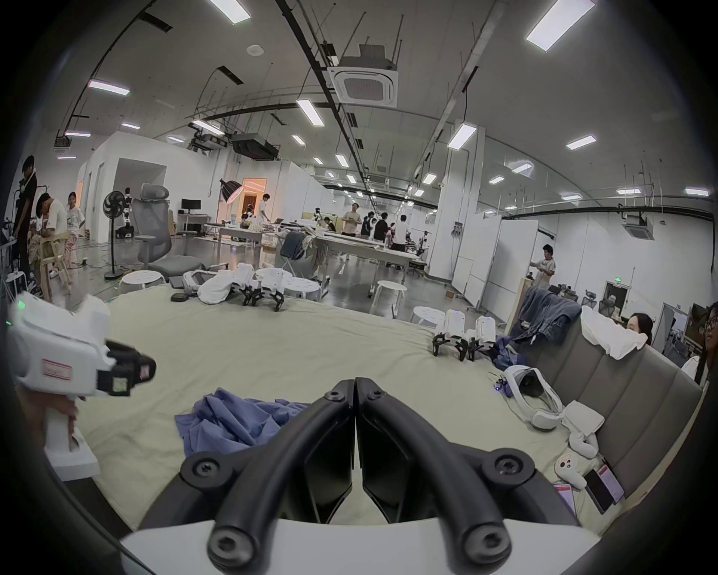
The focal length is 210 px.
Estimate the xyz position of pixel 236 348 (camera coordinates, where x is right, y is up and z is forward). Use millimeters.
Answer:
(-390, -191, 586)

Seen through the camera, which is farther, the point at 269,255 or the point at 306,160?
the point at 306,160

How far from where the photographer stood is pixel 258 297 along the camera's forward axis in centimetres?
97.0

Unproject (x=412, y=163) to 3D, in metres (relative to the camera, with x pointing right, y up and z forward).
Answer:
(1.972, 4.600, 6.818)

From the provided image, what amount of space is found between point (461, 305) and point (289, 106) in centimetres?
582.9

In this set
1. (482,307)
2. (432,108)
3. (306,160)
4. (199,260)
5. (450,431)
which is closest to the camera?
(450,431)

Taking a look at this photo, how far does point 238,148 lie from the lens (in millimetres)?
5312

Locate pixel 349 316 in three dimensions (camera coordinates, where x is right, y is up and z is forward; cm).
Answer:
(-4.6, -14.2, 104.9)

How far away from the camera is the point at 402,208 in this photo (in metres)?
6.948

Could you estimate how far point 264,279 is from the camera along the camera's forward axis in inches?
37.93

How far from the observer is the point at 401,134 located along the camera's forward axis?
581.6 cm

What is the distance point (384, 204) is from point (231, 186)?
5249mm

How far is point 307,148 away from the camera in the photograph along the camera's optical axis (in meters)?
6.436

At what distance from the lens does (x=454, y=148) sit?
398.8 centimetres

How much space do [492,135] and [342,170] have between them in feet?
17.712

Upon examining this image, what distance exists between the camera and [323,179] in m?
7.157

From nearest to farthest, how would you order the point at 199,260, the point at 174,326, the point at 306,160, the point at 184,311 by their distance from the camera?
the point at 174,326
the point at 184,311
the point at 199,260
the point at 306,160

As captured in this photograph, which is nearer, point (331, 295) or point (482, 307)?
point (331, 295)

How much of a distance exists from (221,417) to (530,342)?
1114 mm

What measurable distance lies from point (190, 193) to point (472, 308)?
8718mm

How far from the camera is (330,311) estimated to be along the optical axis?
1.068m

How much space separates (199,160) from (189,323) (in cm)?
803.5

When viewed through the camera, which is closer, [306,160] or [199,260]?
[199,260]
